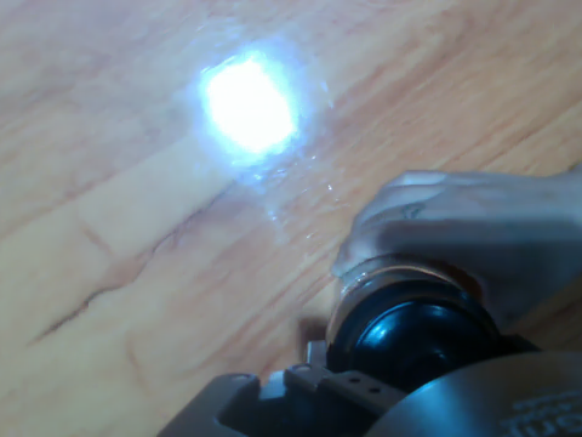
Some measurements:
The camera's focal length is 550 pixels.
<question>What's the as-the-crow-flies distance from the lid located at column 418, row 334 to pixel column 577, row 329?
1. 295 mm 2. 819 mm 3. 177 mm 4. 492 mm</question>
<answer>3</answer>
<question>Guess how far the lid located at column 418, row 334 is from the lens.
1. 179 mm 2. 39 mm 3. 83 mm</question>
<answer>1</answer>
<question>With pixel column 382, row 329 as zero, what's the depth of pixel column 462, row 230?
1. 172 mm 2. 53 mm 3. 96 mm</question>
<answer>3</answer>
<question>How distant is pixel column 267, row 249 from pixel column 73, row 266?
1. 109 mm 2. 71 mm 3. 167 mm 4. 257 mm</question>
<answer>1</answer>
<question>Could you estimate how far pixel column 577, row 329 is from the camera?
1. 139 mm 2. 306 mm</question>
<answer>2</answer>
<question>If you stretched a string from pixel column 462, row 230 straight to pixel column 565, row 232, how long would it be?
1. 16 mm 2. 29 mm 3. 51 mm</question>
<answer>3</answer>
